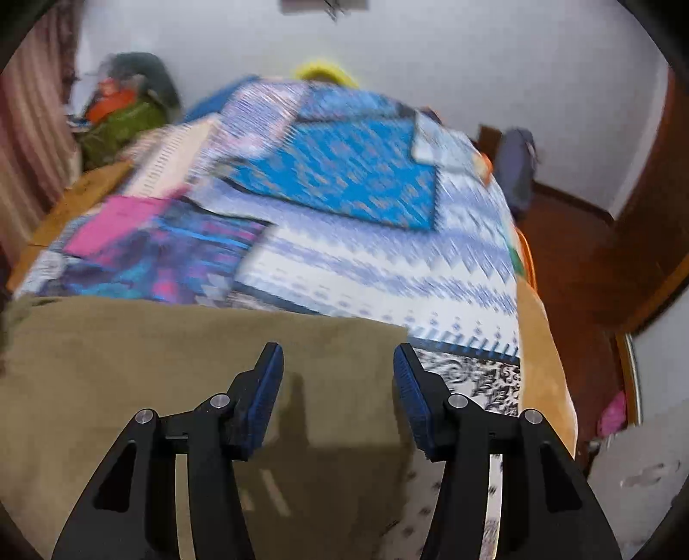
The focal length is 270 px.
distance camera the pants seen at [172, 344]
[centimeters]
15.3 centimeters
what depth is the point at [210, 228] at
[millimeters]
225 millimeters
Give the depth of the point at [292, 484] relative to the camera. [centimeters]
11.3 centimeters
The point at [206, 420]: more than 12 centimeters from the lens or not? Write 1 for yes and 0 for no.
0
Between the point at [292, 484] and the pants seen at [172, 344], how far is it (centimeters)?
11.8 centimeters
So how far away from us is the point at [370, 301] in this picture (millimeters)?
204 millimeters
